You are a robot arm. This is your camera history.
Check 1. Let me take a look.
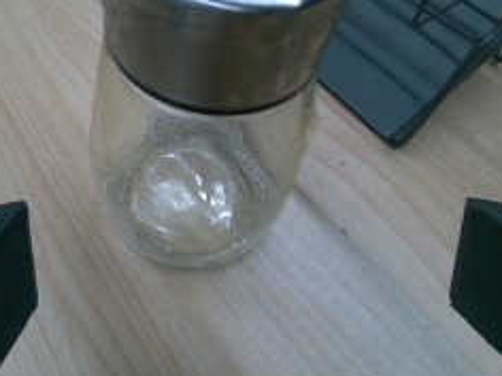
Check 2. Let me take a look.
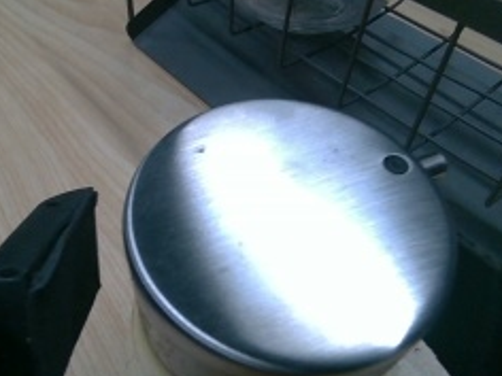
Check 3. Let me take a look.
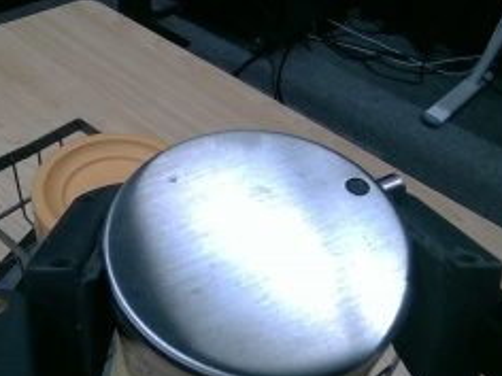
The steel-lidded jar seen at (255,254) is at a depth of 65 mm.
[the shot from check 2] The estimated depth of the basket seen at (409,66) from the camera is 254 mm.
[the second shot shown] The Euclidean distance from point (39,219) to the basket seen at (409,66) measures 224 mm.
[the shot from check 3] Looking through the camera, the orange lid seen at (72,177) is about 221 mm away.
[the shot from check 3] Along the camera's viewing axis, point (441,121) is 1664 mm out.
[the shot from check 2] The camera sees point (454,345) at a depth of 83 mm.
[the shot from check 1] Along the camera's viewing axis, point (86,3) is 212 mm out.
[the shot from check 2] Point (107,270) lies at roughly 176 mm from the camera.
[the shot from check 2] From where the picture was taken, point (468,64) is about 265 mm away.
